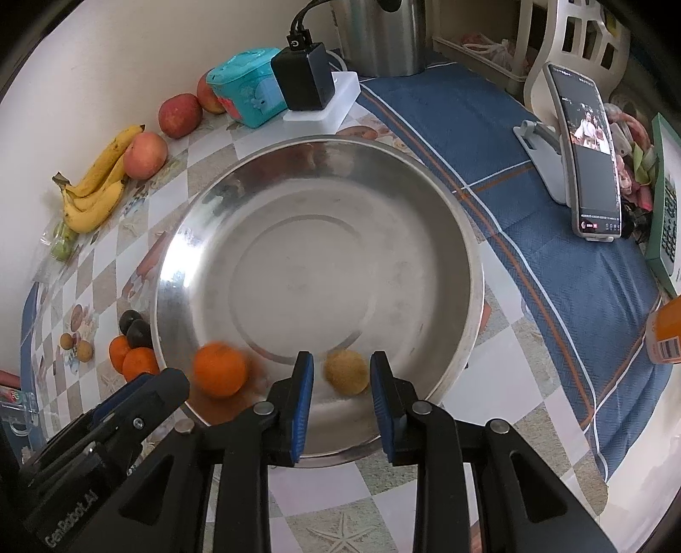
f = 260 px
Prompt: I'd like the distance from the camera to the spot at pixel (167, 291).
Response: Approximately 7.0 in

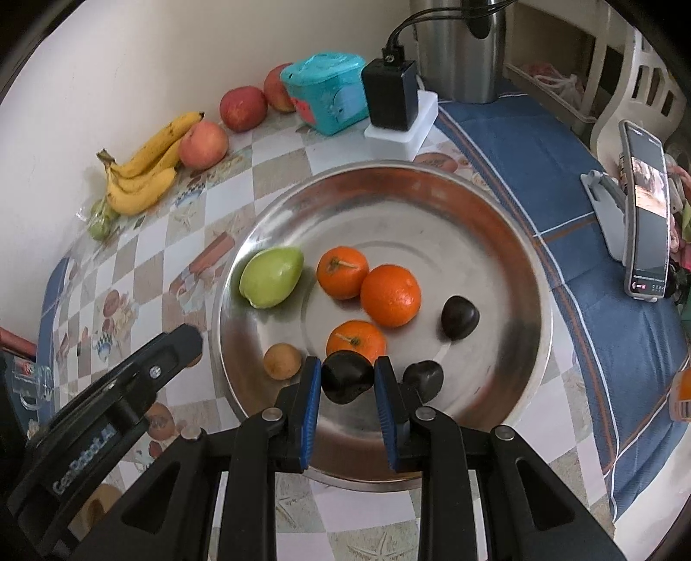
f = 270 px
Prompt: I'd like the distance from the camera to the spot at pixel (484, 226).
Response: Approximately 6.8 in

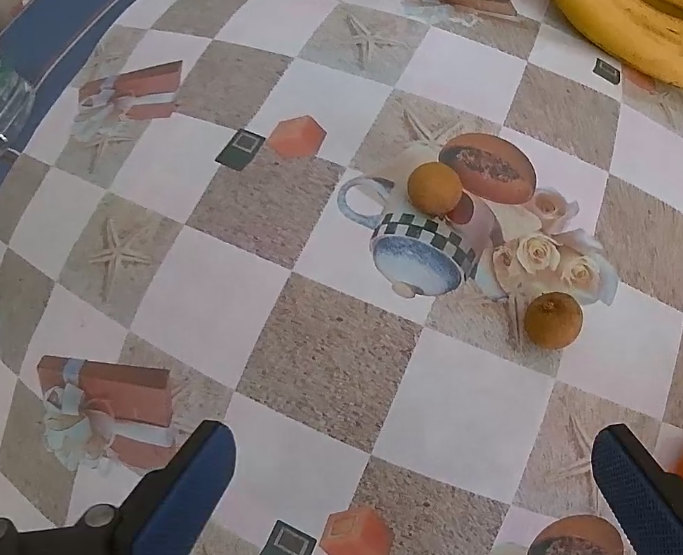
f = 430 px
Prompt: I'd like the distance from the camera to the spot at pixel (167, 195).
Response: Approximately 8.9 in

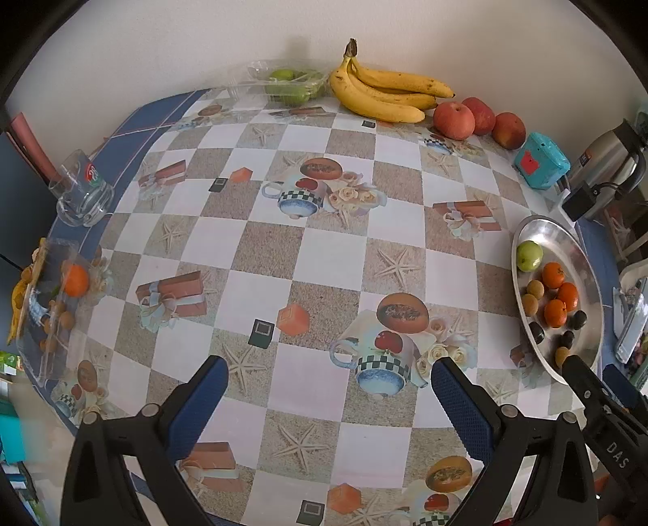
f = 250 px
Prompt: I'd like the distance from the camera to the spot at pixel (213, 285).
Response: Approximately 9.4 in

